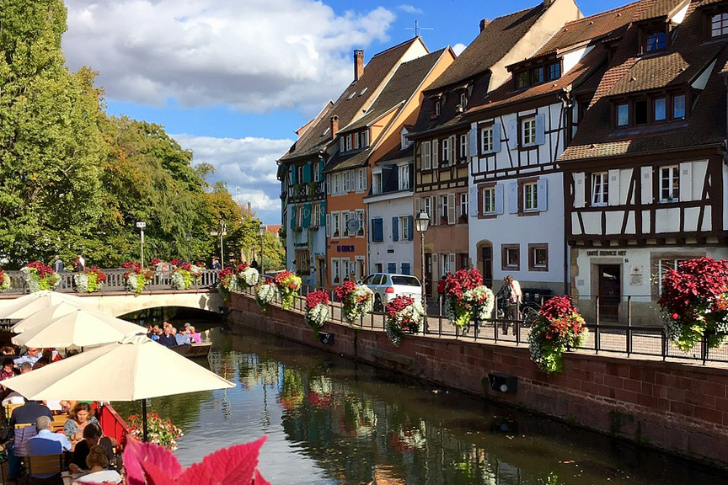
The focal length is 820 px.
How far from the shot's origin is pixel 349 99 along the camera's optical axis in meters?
50.5

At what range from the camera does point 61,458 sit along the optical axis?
10106 millimetres

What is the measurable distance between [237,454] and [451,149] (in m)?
33.6

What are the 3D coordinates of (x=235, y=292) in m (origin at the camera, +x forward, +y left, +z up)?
(41.68, 6.42, -2.52)

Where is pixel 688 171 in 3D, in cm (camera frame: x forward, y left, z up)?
(2252, -906, 199)

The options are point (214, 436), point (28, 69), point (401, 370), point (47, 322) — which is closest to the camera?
point (47, 322)

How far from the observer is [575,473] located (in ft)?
45.7

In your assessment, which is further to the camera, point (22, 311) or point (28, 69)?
point (28, 69)

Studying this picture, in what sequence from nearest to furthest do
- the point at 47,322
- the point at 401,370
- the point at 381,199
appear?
the point at 47,322, the point at 401,370, the point at 381,199

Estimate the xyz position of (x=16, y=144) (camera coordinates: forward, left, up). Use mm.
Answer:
(32761, 13398, 3785)

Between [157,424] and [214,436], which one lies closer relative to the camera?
[157,424]

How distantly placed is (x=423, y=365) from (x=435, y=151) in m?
15.0

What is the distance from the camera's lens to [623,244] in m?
24.4

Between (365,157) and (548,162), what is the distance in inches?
587

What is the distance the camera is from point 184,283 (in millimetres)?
42158

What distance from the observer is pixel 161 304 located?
41002mm

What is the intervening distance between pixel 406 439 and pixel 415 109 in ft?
86.7

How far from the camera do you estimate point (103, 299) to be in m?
39.1

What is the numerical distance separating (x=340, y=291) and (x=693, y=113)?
495 inches

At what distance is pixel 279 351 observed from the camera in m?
31.8

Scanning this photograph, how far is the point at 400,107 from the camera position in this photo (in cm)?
4169

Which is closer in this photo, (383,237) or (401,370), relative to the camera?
(401,370)

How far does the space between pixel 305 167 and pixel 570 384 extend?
3542 centimetres
